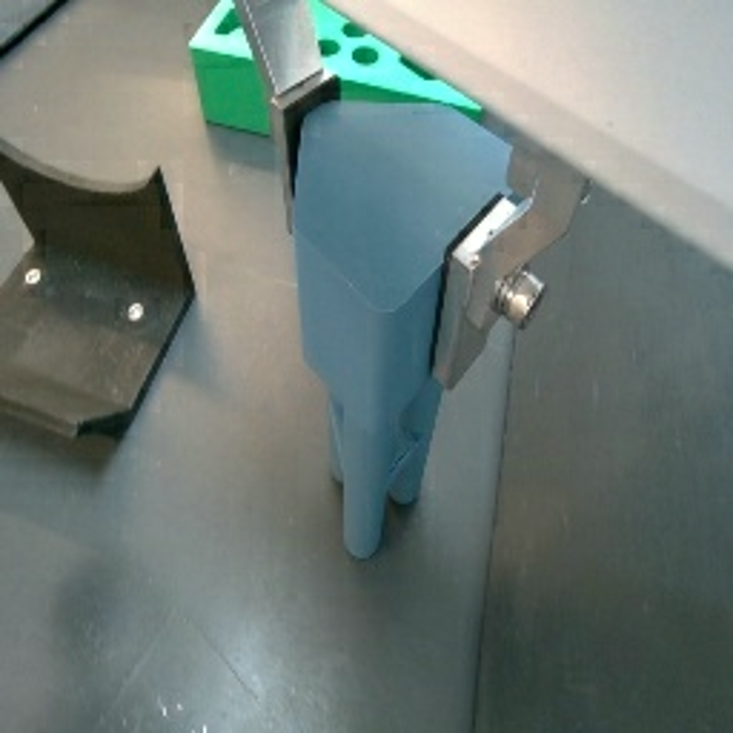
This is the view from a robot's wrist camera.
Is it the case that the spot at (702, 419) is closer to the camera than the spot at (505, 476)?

Yes

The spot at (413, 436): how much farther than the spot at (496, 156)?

By about 71 millimetres.

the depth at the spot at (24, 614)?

208 millimetres, roughly.

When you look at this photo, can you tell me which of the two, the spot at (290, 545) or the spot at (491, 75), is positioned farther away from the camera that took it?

The spot at (290, 545) is deeper.

